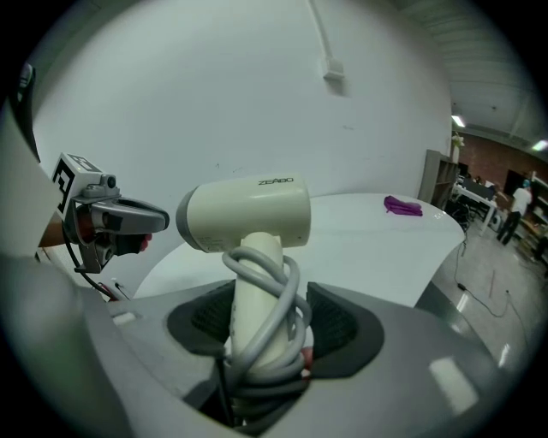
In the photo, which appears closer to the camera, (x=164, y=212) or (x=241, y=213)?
(x=241, y=213)

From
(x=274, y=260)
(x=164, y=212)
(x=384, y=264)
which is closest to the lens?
(x=274, y=260)

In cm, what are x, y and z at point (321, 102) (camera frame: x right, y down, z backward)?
(20.3, -49.6, -41.8)

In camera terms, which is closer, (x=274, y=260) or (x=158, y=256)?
(x=274, y=260)

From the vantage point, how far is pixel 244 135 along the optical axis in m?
0.440

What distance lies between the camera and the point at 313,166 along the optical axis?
548 mm

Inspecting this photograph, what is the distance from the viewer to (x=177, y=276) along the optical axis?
0.274 metres

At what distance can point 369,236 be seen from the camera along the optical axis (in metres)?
0.322

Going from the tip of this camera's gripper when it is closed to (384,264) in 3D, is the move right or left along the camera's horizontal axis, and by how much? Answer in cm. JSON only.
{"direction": "right", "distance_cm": 26.2}

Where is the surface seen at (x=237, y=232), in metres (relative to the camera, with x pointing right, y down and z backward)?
(-0.028, 0.011, -0.098)

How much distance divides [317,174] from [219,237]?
1.888 feet

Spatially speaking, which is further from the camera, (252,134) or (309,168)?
(309,168)

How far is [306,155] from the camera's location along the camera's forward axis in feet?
1.704

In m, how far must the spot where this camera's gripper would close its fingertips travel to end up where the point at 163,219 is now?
0.151

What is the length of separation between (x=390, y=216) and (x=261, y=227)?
532 millimetres

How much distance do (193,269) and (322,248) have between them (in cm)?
34.5

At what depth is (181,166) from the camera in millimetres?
436

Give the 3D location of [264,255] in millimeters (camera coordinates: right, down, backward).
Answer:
(-6, 25, -84)

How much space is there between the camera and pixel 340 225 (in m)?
0.389

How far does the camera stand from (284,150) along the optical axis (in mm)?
495

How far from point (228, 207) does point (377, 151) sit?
2.816 feet

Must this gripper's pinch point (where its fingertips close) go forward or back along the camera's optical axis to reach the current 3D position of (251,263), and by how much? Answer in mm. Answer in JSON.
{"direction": "back", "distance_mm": 22}

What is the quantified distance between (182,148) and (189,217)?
1.669ft

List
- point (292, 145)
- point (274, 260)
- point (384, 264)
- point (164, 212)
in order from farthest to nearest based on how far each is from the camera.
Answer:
1. point (292, 145)
2. point (384, 264)
3. point (164, 212)
4. point (274, 260)

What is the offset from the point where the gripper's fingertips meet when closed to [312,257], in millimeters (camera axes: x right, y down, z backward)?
(99, 41, -188)

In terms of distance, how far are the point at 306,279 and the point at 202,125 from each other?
1.976 feet

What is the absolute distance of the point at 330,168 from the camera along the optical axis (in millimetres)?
565
